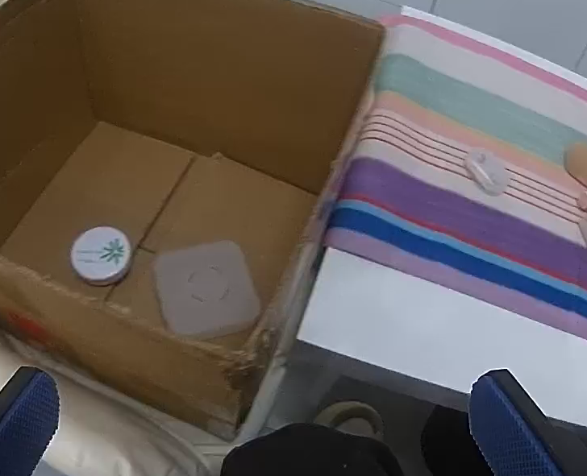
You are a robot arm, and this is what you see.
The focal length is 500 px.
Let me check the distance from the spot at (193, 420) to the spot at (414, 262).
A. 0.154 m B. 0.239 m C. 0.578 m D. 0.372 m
B. 0.239 m

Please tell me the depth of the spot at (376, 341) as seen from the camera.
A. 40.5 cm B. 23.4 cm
A. 40.5 cm

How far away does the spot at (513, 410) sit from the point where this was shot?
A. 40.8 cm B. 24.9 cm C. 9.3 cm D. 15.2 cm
C. 9.3 cm

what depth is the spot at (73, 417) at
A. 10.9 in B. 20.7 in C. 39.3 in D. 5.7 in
A. 10.9 in

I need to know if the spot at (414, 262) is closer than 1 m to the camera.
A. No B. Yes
B. Yes

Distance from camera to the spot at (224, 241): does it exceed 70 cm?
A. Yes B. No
B. No

